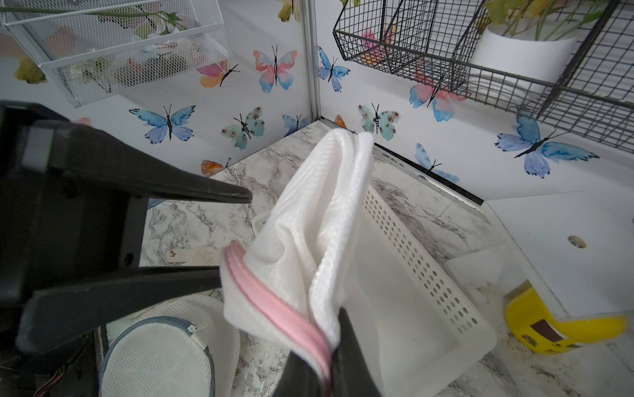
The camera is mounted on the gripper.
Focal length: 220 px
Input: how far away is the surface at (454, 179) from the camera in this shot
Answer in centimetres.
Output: About 57.2 centimetres
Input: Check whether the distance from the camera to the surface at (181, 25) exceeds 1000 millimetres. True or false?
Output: False
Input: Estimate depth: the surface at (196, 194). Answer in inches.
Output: About 4.3 inches
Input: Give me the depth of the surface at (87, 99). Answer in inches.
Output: About 13.5 inches
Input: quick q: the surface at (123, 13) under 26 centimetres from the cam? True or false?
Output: False
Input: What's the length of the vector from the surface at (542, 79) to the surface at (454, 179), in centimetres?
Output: About 36.1 centimetres
